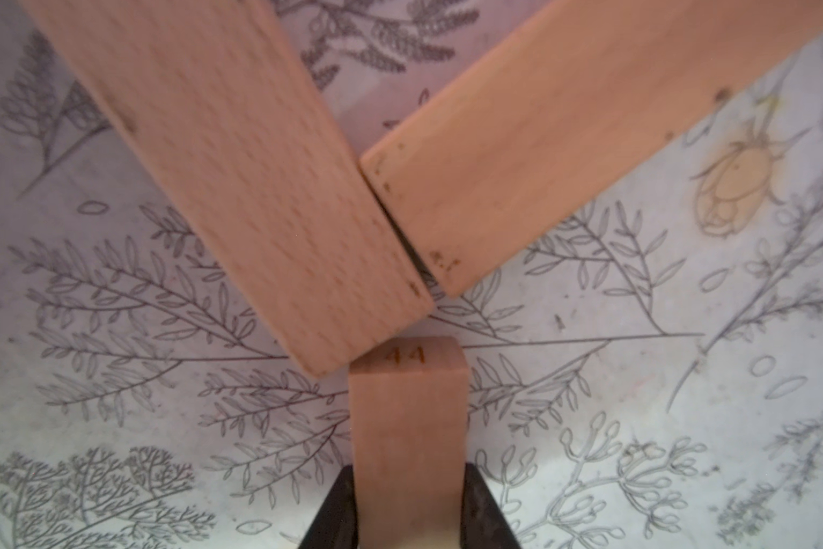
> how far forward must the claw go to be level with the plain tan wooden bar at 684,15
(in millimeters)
7
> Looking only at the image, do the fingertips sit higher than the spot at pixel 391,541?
yes
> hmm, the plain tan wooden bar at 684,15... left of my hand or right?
right
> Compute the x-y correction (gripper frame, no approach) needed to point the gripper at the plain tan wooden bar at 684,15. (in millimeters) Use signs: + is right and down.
44, -97
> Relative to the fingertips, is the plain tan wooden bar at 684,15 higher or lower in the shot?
higher
